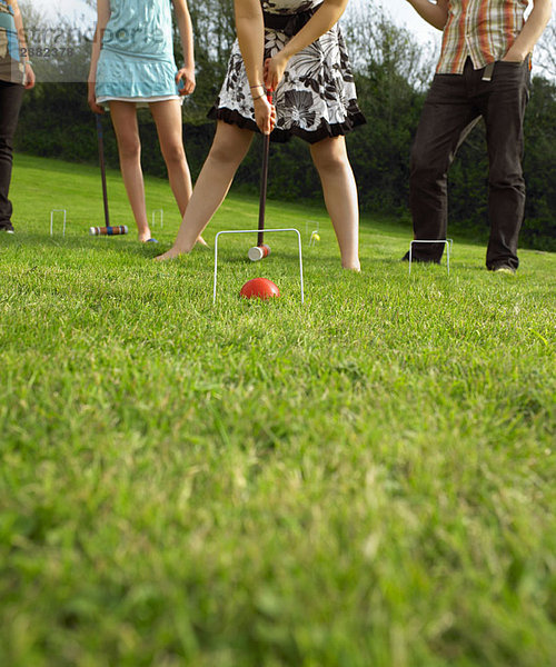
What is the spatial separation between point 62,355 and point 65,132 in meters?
28.1

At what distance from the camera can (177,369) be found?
4.55 ft

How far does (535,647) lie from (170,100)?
4250mm

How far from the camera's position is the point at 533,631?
64 cm

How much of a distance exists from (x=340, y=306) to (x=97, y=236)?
10.0 ft

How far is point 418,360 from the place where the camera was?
1584 millimetres

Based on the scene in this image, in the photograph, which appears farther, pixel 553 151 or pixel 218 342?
pixel 553 151

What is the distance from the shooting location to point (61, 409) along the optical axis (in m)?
1.15

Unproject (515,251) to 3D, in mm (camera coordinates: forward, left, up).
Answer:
(4207, -1795, 618)

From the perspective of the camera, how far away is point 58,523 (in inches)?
31.8

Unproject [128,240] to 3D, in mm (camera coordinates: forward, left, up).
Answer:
(4449, 1196, 742)

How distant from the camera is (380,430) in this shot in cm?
111

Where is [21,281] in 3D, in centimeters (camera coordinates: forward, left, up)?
(238, 109, 22)

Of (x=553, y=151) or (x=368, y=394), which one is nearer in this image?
(x=368, y=394)

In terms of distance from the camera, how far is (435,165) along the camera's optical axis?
4.40 m

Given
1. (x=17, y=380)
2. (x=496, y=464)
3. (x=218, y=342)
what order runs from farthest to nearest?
1. (x=218, y=342)
2. (x=17, y=380)
3. (x=496, y=464)

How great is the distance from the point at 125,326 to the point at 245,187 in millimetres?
20250

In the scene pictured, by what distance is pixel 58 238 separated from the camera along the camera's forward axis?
420cm

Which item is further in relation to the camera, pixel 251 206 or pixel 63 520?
pixel 251 206

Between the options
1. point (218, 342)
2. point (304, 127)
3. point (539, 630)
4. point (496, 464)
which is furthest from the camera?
point (304, 127)

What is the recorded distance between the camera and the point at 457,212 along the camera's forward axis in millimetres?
17422

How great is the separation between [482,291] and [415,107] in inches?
736

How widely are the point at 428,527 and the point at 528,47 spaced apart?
4171 millimetres
